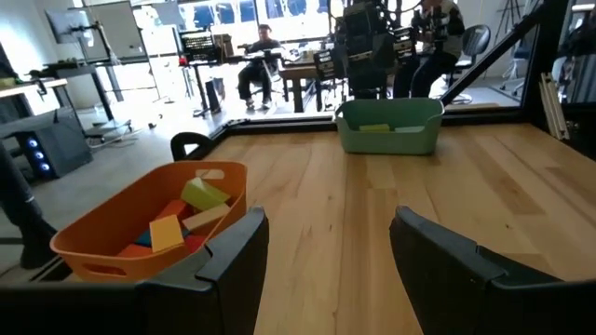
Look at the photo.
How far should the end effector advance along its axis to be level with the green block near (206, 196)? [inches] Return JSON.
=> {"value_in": 10.3}
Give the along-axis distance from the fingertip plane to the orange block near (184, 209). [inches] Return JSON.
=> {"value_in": 10.2}
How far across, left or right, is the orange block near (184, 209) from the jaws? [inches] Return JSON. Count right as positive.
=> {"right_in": -6.5}
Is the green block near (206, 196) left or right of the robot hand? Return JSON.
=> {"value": "left"}
